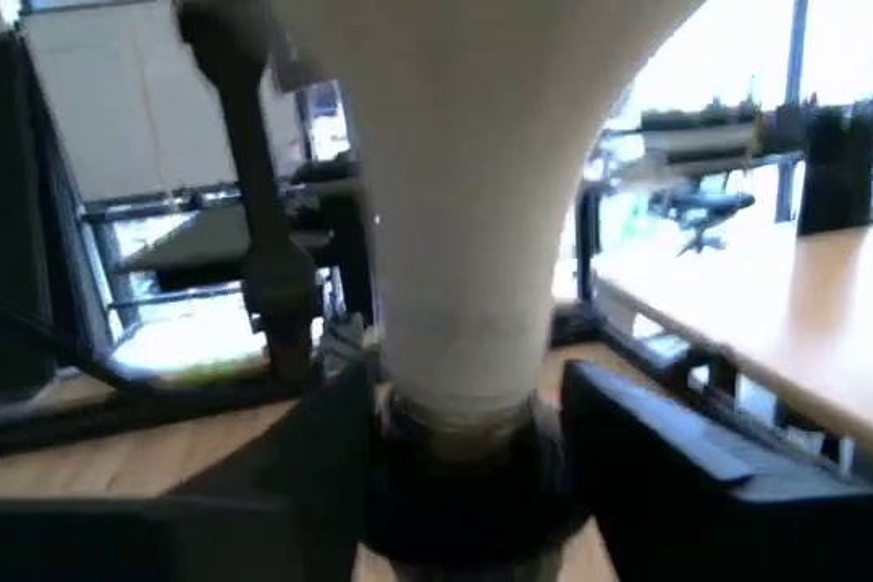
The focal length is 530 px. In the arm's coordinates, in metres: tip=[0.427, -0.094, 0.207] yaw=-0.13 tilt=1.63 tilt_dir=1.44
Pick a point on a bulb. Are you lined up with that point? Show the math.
Bulb: pixel (485, 80)
Spot straight below the gripper: below the picture
Offset right in the picture ≈ 0.002 m
Offset up in the picture ≈ -0.034 m, ignoring height (the point only appears above the landing spot because of the viewpoint)
Picture right, in the arm's axes = (cos(yaw), sin(yaw)) = (cos(-0.13), sin(-0.13)) = (0.992, -0.130)
Picture up, in the arm's axes = (-sin(yaw), cos(yaw)) = (0.130, 0.992)
Move = offset right * picture right + offset up * picture up = 0.002 * (0.992, -0.130) + (-0.034) * (0.130, 0.992) = (-0.002, -0.034) m
New position = tip + move = (0.427, -0.094) + (-0.002, -0.034) = (0.425, -0.128) m
Distance to move = sqrt((-0.002)^2 + (-0.034)^2) = 0.034 m
Lined up (within 0.02 m)? 0.034 >= 0.02, so no
